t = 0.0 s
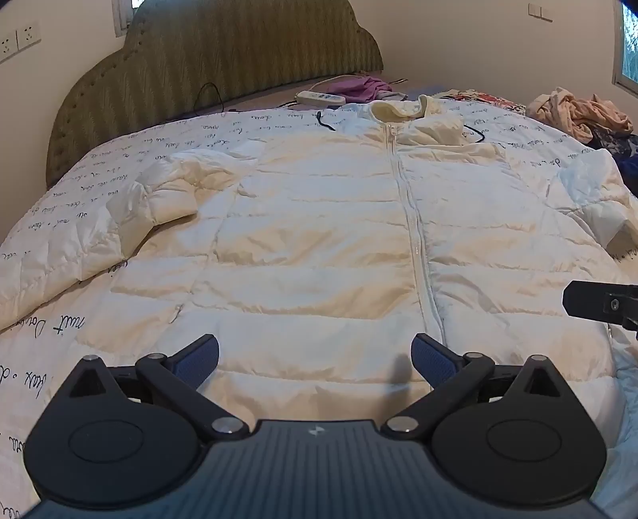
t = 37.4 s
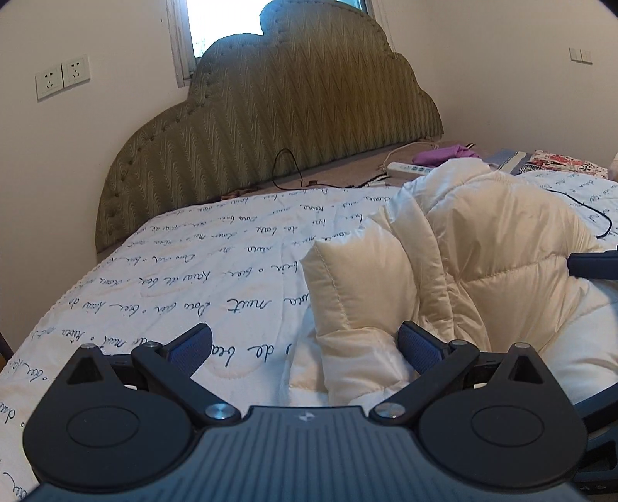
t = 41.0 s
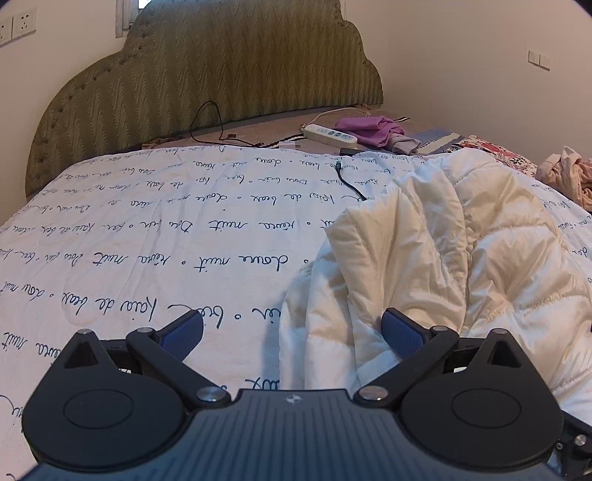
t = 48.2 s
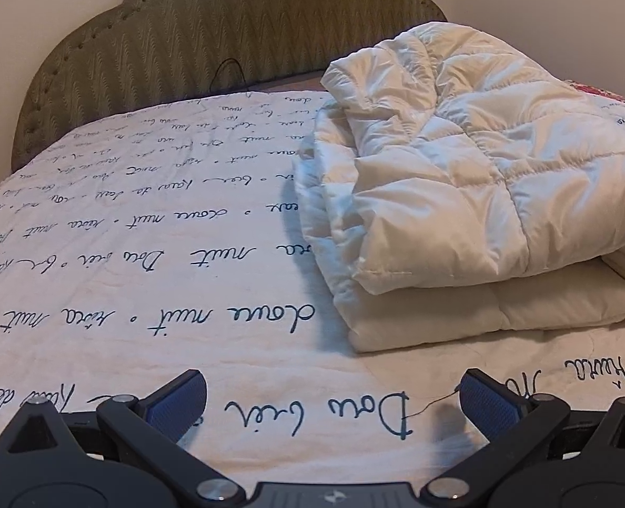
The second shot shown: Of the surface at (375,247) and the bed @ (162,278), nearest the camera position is the surface at (375,247).
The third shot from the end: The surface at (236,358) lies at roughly 227 mm from the camera.
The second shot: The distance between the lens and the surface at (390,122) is 1366 mm.
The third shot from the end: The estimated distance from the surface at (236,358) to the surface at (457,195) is 203 mm.
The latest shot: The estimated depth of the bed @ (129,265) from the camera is 266 mm.
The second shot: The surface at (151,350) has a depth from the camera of 84 mm.
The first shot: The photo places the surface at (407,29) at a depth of 1551 mm.
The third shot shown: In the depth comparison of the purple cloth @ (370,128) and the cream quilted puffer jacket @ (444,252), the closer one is the cream quilted puffer jacket.
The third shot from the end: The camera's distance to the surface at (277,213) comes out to 515 mm.
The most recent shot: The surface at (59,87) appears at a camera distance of 774 mm.
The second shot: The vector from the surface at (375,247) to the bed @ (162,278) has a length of 327 mm.
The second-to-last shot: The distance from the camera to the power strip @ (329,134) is 797 mm.
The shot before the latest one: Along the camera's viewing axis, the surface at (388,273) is 143 mm out.
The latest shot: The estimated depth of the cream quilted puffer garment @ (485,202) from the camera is 182 mm.
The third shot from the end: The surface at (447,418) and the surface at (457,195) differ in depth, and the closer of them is the surface at (447,418).
